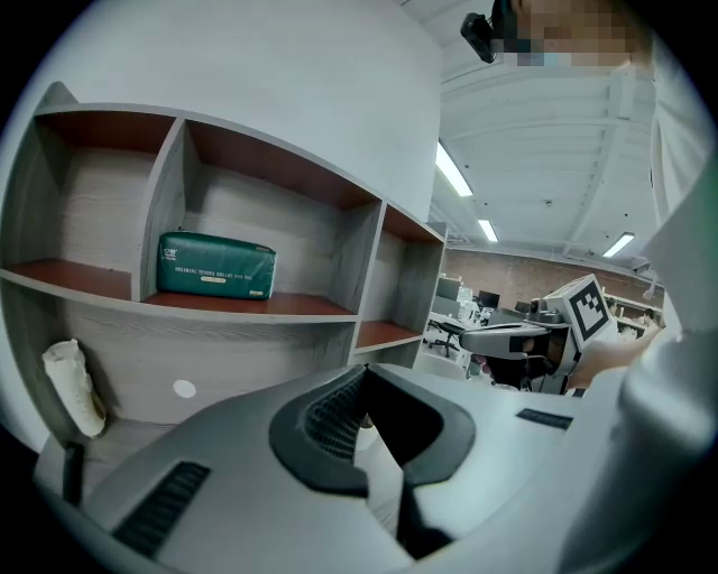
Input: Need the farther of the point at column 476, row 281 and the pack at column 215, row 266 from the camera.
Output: The point at column 476, row 281, it's more distant.
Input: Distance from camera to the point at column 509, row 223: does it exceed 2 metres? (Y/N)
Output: Y
